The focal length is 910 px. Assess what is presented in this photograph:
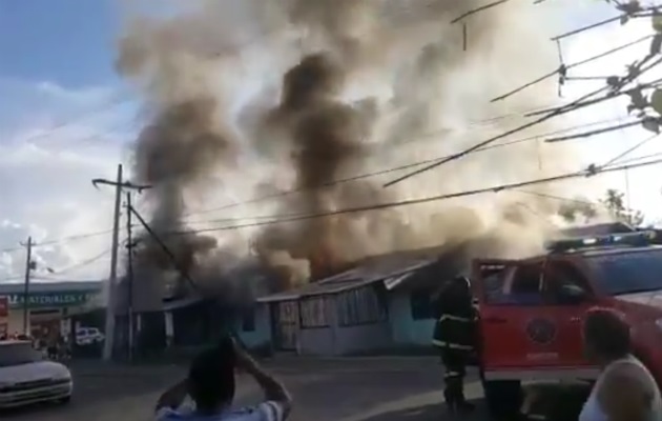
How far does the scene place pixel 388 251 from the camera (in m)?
35.8

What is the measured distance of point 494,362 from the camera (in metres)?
9.96

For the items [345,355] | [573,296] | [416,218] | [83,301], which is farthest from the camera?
[83,301]

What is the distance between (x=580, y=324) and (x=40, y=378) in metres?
11.1

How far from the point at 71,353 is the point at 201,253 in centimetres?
1192

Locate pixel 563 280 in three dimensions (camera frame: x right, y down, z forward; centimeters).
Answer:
(252, 76, 982)

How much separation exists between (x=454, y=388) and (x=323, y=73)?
21180mm

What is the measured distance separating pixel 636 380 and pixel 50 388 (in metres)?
14.9

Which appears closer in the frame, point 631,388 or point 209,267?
point 631,388

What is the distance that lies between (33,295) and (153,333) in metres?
20.0

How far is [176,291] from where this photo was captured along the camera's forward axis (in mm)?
41812

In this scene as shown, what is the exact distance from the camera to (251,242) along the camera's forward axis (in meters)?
38.8

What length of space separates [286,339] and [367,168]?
7.55m

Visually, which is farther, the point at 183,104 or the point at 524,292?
the point at 183,104

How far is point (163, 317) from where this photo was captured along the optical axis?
43812 millimetres

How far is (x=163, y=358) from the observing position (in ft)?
119

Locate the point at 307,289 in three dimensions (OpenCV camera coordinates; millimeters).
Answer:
(-861, 2888, 33000)

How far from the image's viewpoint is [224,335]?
387 cm

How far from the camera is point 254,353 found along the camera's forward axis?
112ft

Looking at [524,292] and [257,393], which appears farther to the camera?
[257,393]

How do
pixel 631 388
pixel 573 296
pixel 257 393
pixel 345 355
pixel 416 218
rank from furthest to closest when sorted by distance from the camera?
pixel 416 218, pixel 345 355, pixel 257 393, pixel 573 296, pixel 631 388

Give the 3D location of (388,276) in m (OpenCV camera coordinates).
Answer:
(1.90, 2.18, 30.09)

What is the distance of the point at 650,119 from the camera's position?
12.6ft
